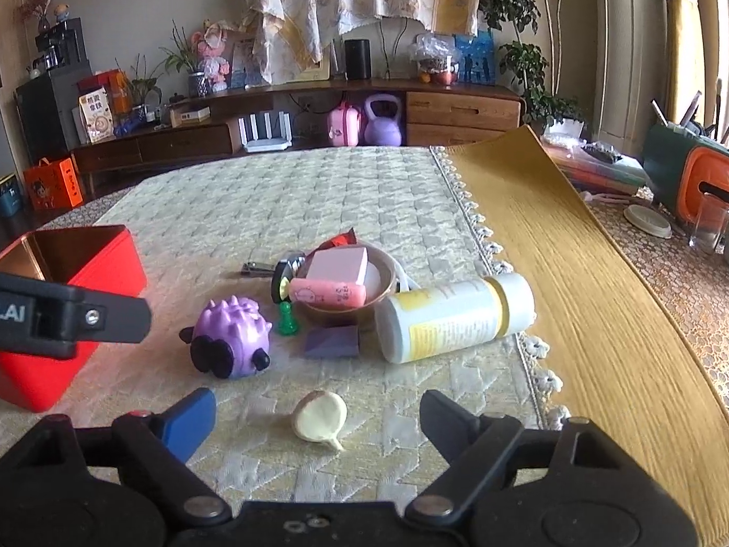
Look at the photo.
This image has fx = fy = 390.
Is the spiky toy too wide for gripper fingers that max out at 23 mm?
(A) Yes
(B) No
Answer:
(A) Yes
In the picture, would the bowl seen at 380,282 be moved right or left to get to the spiky toy?
(A) right
(B) left
Answer:
(B) left
Horizontally in the photo, is the path from the bottle to the block seen at 339,266 to the right or to the left?
(A) right
(B) left
Answer:
(B) left
